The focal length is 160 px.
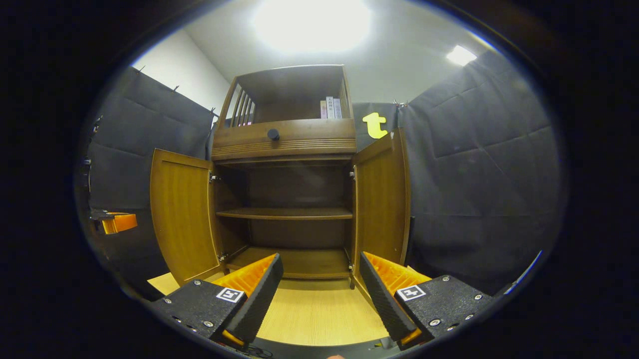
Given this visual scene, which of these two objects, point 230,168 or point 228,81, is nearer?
point 230,168

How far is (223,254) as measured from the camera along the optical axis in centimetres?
51.9

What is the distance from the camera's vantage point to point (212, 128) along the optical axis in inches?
42.52

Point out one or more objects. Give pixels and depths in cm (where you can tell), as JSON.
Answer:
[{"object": "shoe cabinet", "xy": [289, 149], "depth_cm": 50.8}, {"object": "pale matt wooden floor", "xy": [319, 314]}]

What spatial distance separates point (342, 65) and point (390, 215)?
82.0cm

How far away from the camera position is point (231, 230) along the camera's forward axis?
0.623m

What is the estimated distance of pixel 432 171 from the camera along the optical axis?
2.486 feet

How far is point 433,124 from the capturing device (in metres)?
0.741

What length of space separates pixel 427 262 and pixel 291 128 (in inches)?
40.37

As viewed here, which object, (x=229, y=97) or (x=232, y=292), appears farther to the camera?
(x=229, y=97)

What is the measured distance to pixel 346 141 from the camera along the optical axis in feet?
1.684

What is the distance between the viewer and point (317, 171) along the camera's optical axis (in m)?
0.772

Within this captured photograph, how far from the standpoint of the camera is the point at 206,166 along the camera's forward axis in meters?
0.465

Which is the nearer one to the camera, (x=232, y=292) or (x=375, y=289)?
(x=232, y=292)

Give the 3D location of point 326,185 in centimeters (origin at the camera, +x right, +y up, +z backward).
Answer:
(3.0, -1.0, -77.3)

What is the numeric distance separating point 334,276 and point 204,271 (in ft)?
1.608

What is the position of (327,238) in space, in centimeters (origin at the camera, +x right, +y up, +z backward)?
(3.6, -33.0, -80.8)

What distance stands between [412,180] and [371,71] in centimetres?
130.6
